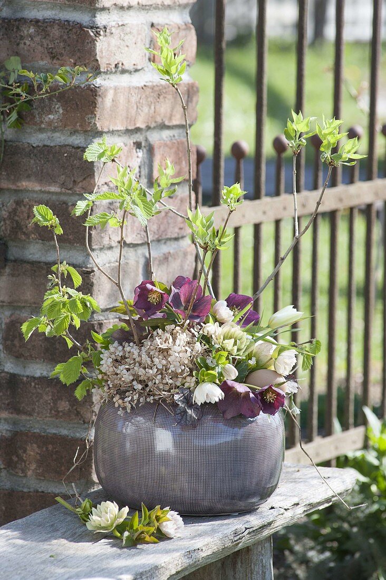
> would the flower arrangement in pot at (182, 345) be more than 2.4ft across
No.
> how long is the flower arrangement in pot at (182, 345)
Use feet. A rough figure will do. Reply in plain English.
Based on the photo, the length of the flower arrangement in pot at (182, 345) is estimated at 2ft.
